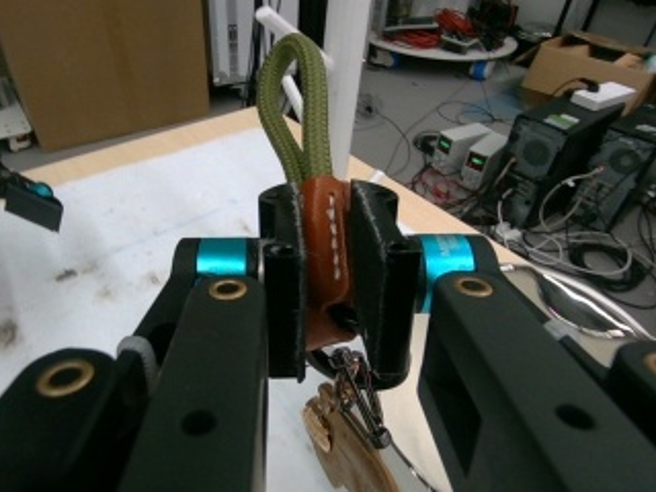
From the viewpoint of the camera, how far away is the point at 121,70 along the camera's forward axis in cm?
171.8

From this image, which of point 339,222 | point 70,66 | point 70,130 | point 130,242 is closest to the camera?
point 339,222

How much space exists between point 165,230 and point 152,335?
0.353 metres

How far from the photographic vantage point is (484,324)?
0.068 metres

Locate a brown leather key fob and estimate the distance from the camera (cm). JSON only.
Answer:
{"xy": [326, 255], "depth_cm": 10.7}

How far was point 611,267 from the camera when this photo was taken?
142.3 centimetres

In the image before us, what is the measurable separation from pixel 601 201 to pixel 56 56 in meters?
1.958

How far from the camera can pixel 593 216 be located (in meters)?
1.547

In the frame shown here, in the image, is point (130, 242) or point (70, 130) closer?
point (130, 242)

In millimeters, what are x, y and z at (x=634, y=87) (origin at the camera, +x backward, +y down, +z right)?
(-1976, -667, 1276)

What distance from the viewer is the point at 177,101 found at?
1.939 meters

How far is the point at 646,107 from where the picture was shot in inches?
61.61

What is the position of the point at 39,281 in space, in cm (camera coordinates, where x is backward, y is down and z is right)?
(-34.0, 2.9, -23.3)

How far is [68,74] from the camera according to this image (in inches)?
63.30

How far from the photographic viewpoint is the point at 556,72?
86.14 inches

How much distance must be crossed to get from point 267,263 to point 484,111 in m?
2.493

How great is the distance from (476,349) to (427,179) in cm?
175.5

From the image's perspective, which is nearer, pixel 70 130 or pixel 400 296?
pixel 400 296
